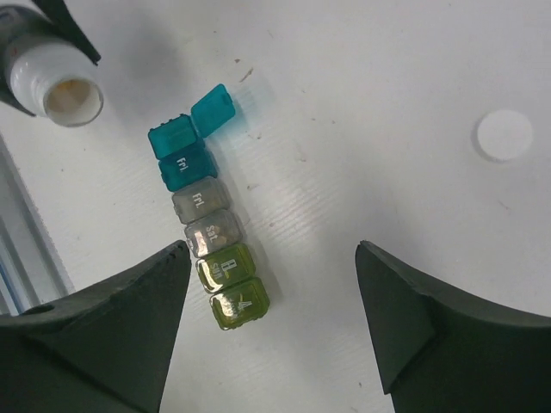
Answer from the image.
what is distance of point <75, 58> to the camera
20.4 centimeters.
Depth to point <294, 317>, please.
26.8 centimeters.
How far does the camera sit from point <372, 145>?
26.8 centimeters.
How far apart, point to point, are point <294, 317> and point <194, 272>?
9.2 centimeters.
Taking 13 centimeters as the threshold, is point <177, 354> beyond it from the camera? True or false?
True.
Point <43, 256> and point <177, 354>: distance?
15.8 centimeters.
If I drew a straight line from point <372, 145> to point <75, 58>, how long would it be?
21.5 centimeters.
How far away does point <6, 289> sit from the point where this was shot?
31.3 centimeters.
